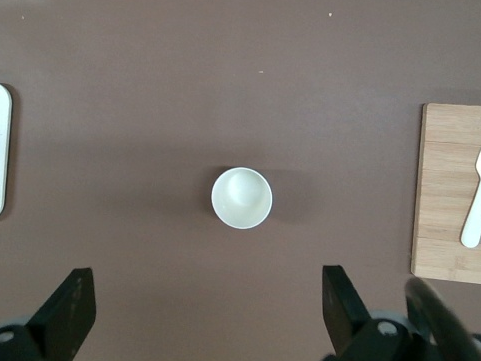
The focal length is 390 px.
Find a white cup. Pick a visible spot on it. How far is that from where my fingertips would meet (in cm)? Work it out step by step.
Where the fingertips would meet: at (207, 272), depth ≈ 16.4 cm
White cup: at (241, 194), depth ≈ 53.4 cm
Forward = object depth - fingertip depth = 53.4 - 16.4 = 37.0 cm
Right of the fingertips ≈ 2.2 cm
Down from the fingertips ≈ 2.7 cm
Straight-line distance = √(forward² + right² + down²) = √(37.0² + 2.2² + 2.7²) = 37.2 cm
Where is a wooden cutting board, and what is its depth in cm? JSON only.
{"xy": [456, 130], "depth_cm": 51.5}
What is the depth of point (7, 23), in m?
0.609
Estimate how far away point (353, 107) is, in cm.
54.6
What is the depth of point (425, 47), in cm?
53.5
